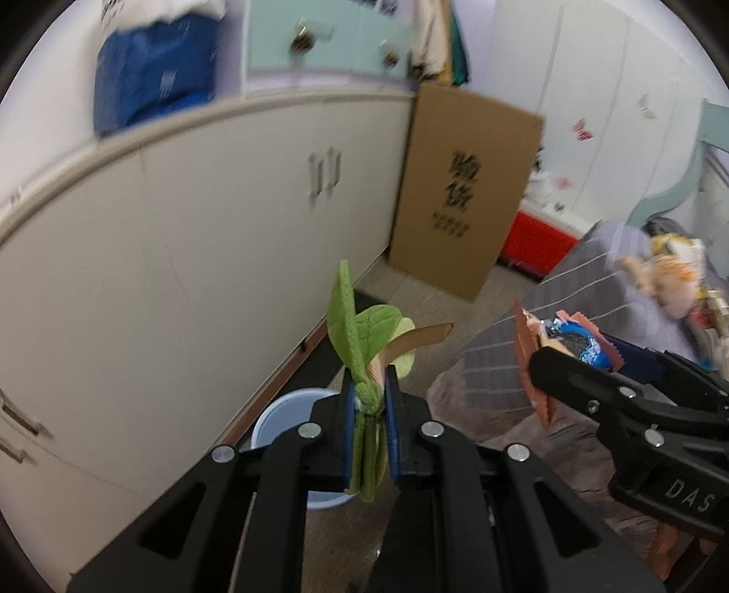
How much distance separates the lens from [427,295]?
1.172 m

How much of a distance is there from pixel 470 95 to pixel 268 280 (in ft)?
2.691

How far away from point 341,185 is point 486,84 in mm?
1181

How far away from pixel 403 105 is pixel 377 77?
0.439 ft

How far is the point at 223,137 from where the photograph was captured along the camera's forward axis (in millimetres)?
312

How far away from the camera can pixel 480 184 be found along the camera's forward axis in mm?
857

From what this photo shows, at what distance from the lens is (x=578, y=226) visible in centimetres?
109.7

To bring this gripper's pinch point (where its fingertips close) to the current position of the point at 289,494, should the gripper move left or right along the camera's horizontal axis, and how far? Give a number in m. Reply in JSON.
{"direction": "left", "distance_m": 0.017}

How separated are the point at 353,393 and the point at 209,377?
21.08 inches

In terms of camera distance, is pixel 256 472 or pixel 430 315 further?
pixel 430 315

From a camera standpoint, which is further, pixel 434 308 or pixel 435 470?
pixel 434 308

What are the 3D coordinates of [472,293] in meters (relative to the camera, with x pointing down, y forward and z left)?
(-0.047, 1.151, -0.457)

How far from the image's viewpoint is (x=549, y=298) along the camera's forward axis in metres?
0.313

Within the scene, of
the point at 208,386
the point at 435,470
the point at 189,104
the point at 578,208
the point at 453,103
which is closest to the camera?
the point at 435,470

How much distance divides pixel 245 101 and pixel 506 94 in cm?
143.1

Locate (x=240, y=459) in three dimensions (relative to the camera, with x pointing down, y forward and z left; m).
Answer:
(0.044, 0.065, 0.036)

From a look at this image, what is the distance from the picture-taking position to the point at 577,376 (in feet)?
0.222

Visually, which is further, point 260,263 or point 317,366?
point 317,366

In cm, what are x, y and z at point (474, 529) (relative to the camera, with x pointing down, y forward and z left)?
(4.6, 4.0, -2.2)

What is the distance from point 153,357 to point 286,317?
1.272 feet

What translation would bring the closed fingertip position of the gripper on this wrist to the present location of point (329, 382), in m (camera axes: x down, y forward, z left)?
(0.210, 0.724, 0.116)

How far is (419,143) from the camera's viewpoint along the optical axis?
33.84 inches

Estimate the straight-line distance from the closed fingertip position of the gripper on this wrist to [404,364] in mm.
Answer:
19

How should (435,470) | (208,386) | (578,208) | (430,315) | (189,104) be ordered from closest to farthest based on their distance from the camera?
1. (435,470)
2. (189,104)
3. (208,386)
4. (430,315)
5. (578,208)

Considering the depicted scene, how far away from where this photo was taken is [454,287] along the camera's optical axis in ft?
3.855

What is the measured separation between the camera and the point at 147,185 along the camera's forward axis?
24.2 cm

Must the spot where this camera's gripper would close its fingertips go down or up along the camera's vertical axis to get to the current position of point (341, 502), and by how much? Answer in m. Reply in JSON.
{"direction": "down", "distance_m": 0.310}
